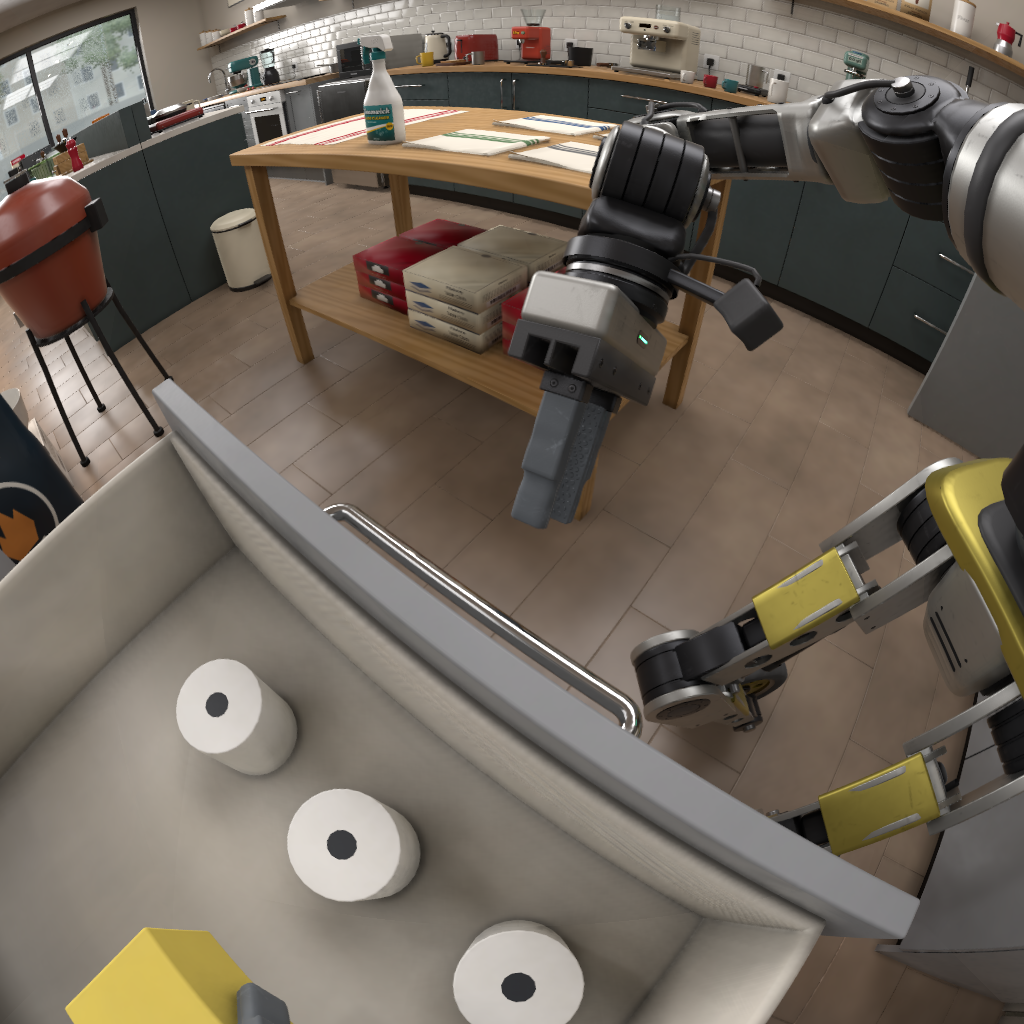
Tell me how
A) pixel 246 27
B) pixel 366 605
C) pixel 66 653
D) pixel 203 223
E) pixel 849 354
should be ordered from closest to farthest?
pixel 366 605 < pixel 66 653 < pixel 849 354 < pixel 203 223 < pixel 246 27

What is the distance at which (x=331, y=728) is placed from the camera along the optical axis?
307mm

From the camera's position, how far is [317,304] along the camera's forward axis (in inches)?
60.45

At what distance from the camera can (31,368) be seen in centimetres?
202.3

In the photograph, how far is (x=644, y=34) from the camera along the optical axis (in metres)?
1.65

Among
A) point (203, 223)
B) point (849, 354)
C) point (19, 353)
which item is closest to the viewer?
point (849, 354)

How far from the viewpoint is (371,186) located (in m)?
3.14

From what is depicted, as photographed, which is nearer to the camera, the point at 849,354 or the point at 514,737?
the point at 514,737

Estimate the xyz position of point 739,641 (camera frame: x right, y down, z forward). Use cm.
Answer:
(26.2, 14.9, 55.7)

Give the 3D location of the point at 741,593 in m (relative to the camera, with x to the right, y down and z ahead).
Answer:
(0.548, 0.195, 1.170)

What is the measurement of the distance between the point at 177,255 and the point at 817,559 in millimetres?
2813

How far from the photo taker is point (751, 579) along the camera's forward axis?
119.3cm

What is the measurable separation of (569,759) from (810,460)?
1.58m

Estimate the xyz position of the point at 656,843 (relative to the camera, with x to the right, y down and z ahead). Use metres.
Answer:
(0.053, 0.121, 0.162)

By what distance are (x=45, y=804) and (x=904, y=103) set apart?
0.78 metres

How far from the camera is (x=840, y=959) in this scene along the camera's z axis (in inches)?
24.39

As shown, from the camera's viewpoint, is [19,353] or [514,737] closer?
[514,737]

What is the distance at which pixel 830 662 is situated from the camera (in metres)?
1.04

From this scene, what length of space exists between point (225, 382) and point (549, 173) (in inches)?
59.71

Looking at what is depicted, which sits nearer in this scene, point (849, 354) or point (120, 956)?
point (120, 956)

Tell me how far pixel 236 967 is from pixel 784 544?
139.4cm

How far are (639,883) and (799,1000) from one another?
91.5 cm

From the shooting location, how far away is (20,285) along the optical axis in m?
0.95
